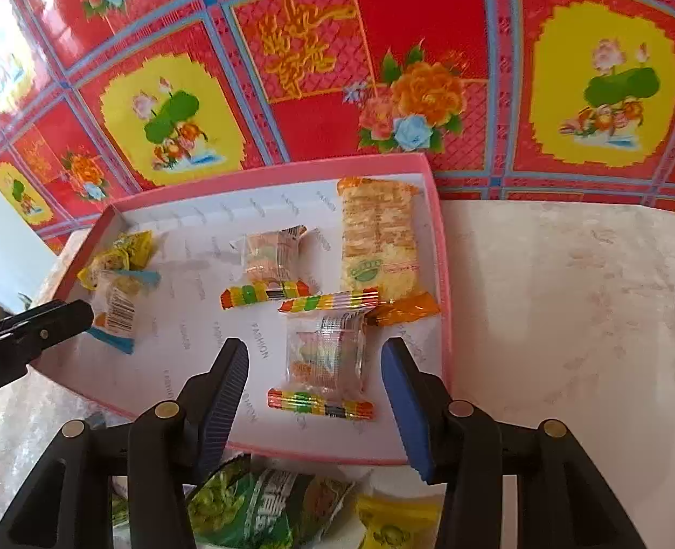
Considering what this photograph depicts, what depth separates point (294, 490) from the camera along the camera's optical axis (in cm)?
11.0

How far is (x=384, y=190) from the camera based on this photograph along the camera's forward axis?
19.9 cm

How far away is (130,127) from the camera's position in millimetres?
197

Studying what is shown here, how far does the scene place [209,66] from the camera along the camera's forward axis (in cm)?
15.9

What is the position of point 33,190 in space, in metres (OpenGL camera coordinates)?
(-0.361, 0.097, -0.261)

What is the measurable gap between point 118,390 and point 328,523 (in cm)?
15.8

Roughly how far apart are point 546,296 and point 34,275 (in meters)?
0.950

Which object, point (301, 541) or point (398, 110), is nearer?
point (301, 541)

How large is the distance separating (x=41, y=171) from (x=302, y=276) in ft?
1.032

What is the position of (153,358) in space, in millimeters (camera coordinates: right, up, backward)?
(-115, -55, -183)

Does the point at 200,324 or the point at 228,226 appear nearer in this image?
the point at 200,324

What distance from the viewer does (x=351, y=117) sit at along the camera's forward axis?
18.2 centimetres

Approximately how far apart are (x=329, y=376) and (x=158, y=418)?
8.0cm

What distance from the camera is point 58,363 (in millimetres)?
191

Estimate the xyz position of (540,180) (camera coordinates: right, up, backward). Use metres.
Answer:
(0.140, 0.062, -0.190)

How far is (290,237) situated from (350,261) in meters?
0.045

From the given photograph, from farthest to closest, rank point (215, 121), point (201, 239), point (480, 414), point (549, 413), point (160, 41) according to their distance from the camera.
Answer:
point (201, 239) → point (215, 121) → point (160, 41) → point (549, 413) → point (480, 414)

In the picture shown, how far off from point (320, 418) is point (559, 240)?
0.171 meters

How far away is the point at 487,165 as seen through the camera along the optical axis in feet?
0.629

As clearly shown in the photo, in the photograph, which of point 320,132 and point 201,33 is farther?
point 320,132

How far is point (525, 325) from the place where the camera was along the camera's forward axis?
15.0 centimetres

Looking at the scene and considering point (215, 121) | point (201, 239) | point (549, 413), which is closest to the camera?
point (549, 413)

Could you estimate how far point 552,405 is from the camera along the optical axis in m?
0.123
